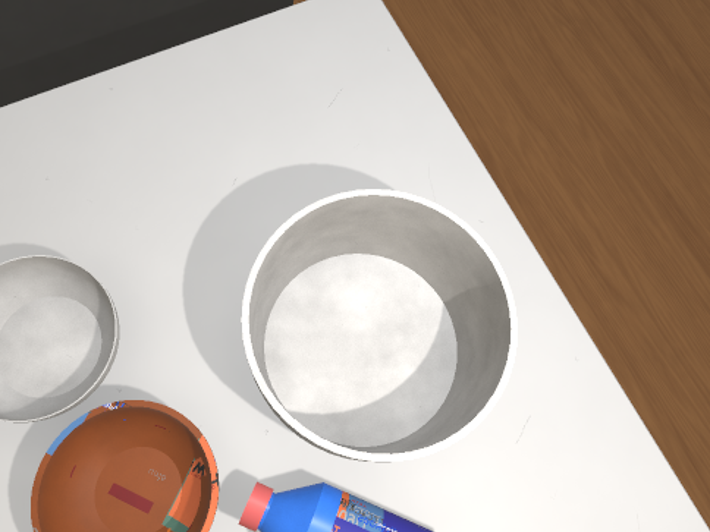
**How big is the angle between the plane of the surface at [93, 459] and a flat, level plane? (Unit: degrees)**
~38 deg.

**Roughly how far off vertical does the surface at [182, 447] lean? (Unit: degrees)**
~47 deg.

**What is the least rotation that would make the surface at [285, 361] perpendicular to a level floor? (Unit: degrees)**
~90 deg.

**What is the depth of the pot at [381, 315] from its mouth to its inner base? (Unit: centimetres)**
~10 cm.

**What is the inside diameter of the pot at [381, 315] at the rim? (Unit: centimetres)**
~17 cm.

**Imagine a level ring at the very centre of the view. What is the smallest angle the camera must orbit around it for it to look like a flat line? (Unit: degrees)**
~71 deg.

